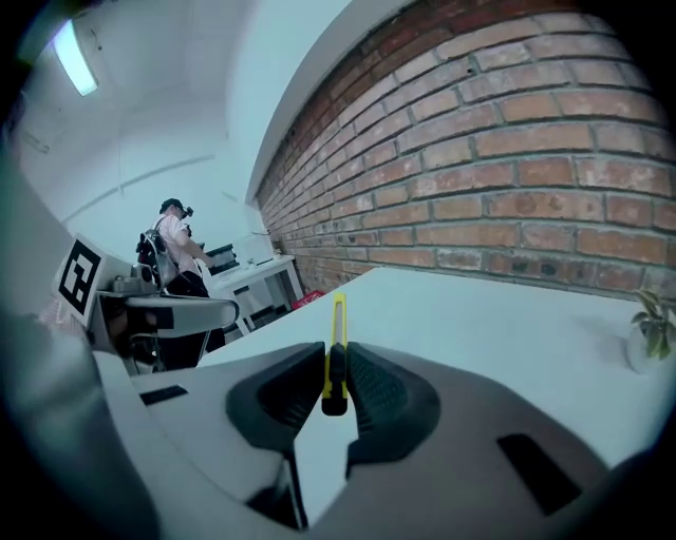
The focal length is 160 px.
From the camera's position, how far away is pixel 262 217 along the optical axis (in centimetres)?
165.2

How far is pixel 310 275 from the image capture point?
1.06 meters

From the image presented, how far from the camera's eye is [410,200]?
365 millimetres

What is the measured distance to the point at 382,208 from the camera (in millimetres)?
440

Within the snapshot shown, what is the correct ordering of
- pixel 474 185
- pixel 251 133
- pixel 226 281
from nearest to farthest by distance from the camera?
pixel 474 185
pixel 251 133
pixel 226 281

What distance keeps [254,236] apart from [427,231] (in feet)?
3.83

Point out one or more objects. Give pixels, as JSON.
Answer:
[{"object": "yellow utility knife", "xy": [337, 348]}]

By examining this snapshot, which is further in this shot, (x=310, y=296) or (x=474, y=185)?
(x=310, y=296)

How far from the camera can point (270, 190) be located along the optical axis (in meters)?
1.15

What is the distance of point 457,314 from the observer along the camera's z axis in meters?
0.22

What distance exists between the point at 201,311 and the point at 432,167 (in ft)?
1.49

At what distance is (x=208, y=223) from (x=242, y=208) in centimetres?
42.2

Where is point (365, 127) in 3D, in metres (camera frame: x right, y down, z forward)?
(0.074, -0.399, 0.365)

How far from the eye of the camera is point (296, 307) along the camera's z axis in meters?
0.87

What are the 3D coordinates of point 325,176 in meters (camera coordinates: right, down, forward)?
(-0.056, -0.358, 0.583)

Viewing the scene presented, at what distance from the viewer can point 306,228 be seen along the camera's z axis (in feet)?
2.83

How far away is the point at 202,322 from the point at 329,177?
0.61m

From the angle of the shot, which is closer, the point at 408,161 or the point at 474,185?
the point at 474,185
